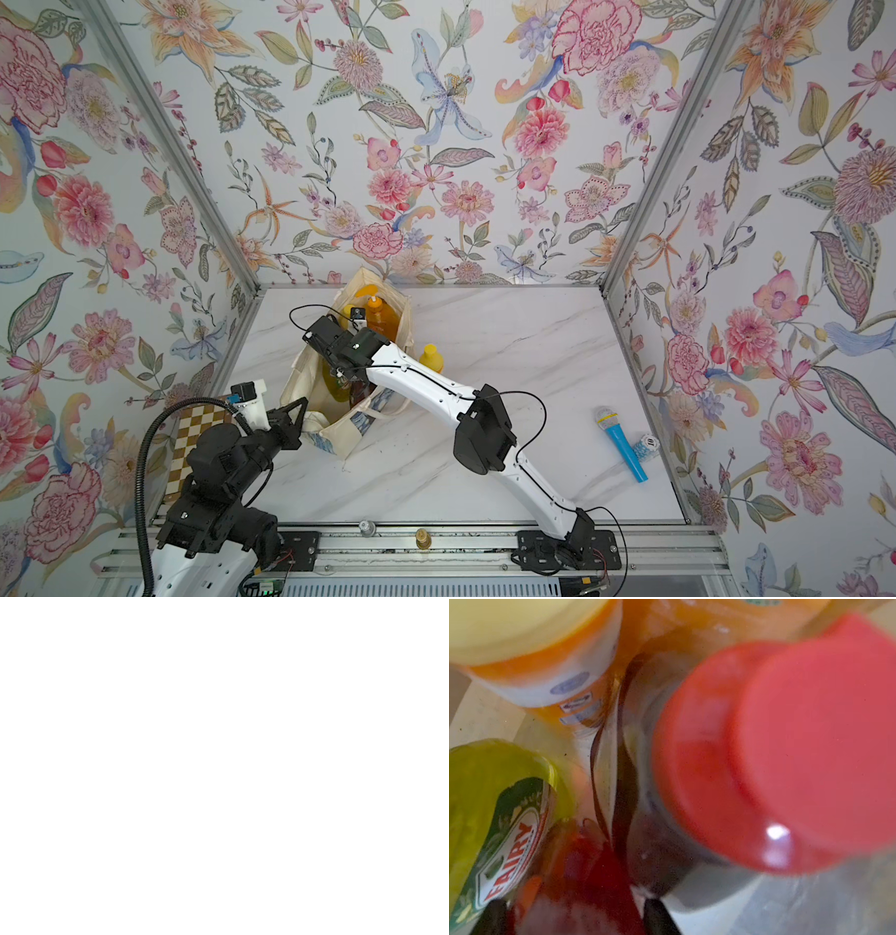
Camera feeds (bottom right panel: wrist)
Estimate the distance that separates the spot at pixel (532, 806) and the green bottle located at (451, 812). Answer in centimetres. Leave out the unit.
4.4
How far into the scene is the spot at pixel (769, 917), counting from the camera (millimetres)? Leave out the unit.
193
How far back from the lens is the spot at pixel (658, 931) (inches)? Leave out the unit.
3.5
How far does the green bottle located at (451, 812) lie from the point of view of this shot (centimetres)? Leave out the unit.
9.1
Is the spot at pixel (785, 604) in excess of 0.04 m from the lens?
Yep
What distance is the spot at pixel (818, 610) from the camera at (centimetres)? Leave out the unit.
8.5
